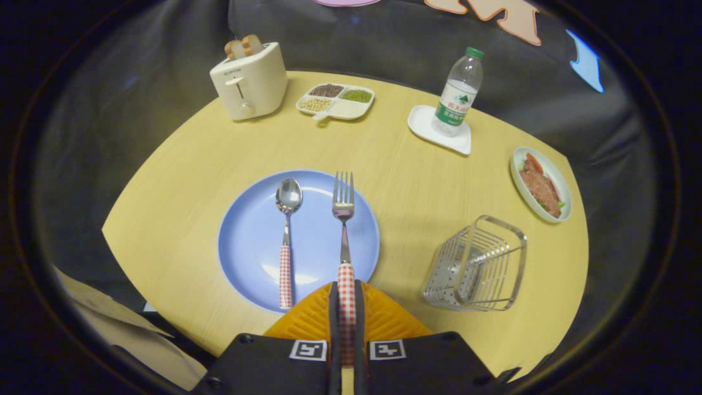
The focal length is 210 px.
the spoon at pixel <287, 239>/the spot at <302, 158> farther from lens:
the spot at <302, 158>
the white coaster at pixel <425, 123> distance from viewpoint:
16 inches
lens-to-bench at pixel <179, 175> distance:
13 inches
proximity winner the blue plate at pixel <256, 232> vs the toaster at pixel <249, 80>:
the blue plate
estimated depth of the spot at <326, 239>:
10 inches
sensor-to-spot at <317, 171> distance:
12 inches
